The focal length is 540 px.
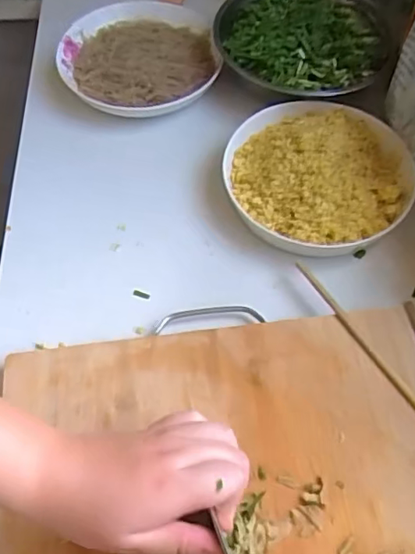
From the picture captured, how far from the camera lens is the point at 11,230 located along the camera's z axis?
58.6 cm

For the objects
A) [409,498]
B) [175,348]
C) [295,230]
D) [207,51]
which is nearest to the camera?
[409,498]

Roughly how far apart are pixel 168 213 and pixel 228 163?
8.5cm

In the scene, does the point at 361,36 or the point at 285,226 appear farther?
the point at 361,36

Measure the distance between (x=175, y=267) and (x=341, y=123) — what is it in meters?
0.236

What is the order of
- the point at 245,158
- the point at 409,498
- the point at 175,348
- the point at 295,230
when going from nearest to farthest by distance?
the point at 409,498, the point at 175,348, the point at 295,230, the point at 245,158

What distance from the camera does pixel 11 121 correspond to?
975 mm

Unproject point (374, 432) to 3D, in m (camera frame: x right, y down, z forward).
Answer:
(0.139, 0.129, 0.441)

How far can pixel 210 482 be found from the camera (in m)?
0.310

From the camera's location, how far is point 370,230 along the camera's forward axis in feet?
1.781

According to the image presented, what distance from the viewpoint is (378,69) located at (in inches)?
24.12

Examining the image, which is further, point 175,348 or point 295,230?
point 295,230

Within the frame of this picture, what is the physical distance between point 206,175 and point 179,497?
0.367m

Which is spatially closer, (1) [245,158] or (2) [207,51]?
(1) [245,158]

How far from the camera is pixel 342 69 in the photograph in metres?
0.610

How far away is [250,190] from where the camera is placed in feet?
1.870

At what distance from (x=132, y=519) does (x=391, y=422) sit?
242 millimetres

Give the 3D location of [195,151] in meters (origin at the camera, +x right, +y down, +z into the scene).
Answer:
(-0.013, -0.140, 0.611)

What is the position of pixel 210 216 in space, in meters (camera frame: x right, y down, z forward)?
(0.003, -0.064, 0.581)

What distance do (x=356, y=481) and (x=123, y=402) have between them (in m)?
0.203

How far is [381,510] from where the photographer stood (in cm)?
40.7

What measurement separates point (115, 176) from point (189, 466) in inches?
15.14

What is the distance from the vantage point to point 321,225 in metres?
0.534
